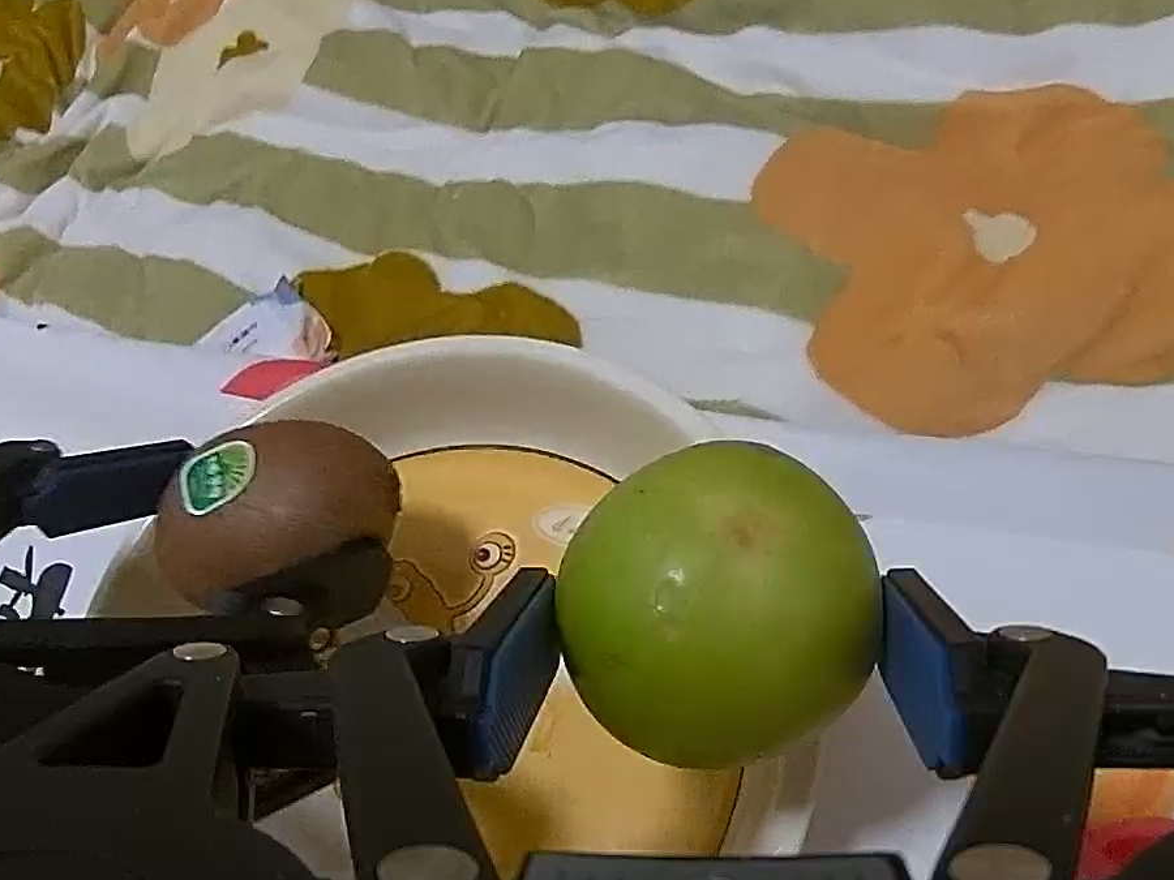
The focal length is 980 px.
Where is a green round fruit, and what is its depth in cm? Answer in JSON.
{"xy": [720, 601], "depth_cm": 12.1}
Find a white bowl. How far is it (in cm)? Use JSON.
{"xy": [474, 389], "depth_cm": 25.7}
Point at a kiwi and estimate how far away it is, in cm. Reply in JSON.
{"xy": [271, 494], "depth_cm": 19.7}
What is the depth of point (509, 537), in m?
0.248
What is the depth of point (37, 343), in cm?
36.8
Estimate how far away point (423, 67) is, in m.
0.722
